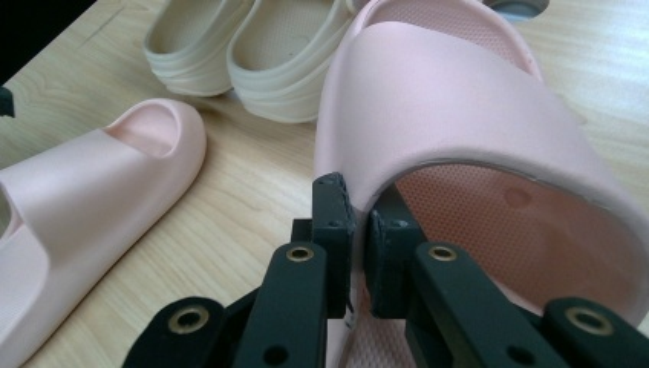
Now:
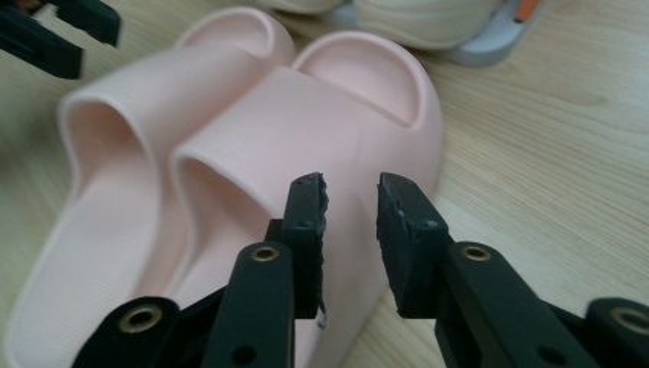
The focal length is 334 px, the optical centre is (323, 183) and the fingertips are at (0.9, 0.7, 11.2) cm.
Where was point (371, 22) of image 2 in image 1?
[250, 107]
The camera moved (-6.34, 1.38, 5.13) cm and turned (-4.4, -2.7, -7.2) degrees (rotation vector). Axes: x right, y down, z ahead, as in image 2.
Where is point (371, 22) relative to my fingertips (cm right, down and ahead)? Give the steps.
Match in image 1: (250, 107)
Lens distortion: small
With the camera's turn undone = (250, 107) rotated by (4.4, 2.7, 7.2) degrees = (277, 73)
Shift in x = 277 - 371 = -94 px
Pixels from centre = 277 - 323 = -46 px
Depth = (focal length · move right - pixels from centre · move ahead) / shift = (334 · (-6.34) - (-46) · 5.13) / (-94) = (-2117.56 - (-235.98)) / (-94) = -1881.58 / (-94) = 20.0 cm
Right of the camera = (x - centre x) · depth / focal length = (371 - 323) · 20.0 / 334 = 2.9 cm
Down from the camera = (y - centre y) · depth / focal length = (22 - 183) · 20.0 / 334 = -9.6 cm
Offset = (right, down, depth) - fingertips = (2.9, -9.6, 20.0) - (0.9, 0.7, 11.2) = (2.0, -10.3, 8.8) cm
If I closed now, would that point be between the fingertips? no
